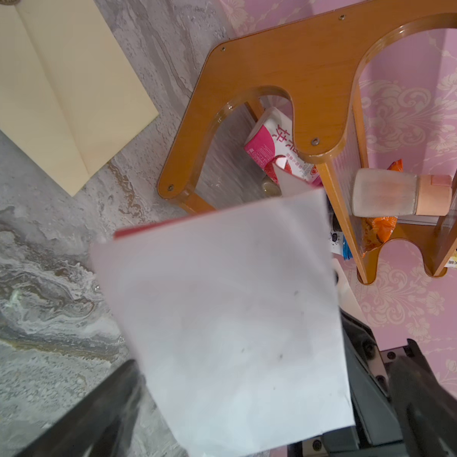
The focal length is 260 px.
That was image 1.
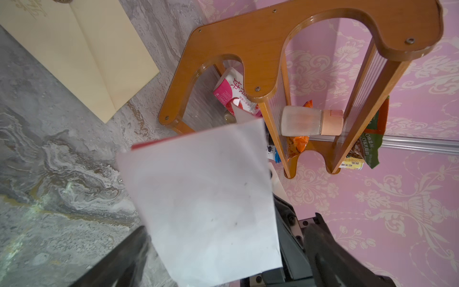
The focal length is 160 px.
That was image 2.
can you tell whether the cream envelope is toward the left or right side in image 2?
Left.
